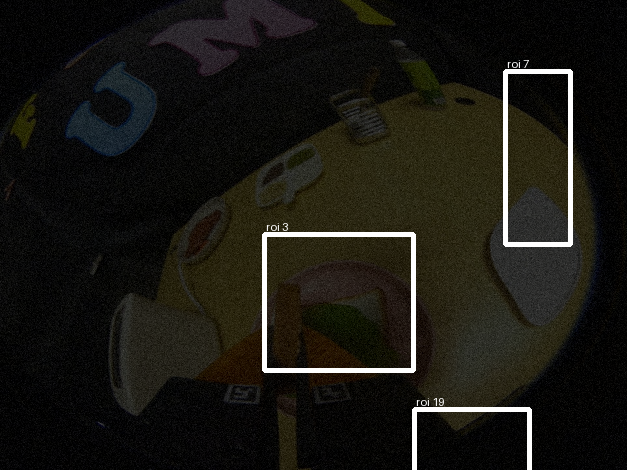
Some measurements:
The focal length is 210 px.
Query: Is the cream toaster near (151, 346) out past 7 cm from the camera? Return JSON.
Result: {"value": true}
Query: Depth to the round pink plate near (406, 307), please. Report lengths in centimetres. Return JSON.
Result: {"value_cm": 17.7}
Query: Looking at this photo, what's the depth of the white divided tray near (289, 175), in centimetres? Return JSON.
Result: {"value_cm": 41.3}
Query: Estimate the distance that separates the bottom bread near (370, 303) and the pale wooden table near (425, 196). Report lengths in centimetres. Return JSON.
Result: {"value_cm": 16.9}
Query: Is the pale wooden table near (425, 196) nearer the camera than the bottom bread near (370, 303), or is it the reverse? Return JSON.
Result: {"value": "bottom bread"}
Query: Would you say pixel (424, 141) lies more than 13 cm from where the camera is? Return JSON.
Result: {"value": true}
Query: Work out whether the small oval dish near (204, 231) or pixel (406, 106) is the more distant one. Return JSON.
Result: {"value": "small oval dish near (204, 231)"}
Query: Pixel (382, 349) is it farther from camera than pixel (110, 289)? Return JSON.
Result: {"value": false}
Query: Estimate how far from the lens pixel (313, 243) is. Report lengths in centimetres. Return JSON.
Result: {"value_cm": 30.6}
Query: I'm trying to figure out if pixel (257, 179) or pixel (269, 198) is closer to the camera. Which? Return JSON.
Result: {"value": "pixel (269, 198)"}
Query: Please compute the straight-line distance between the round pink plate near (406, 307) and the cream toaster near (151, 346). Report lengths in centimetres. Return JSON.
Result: {"value_cm": 28.1}
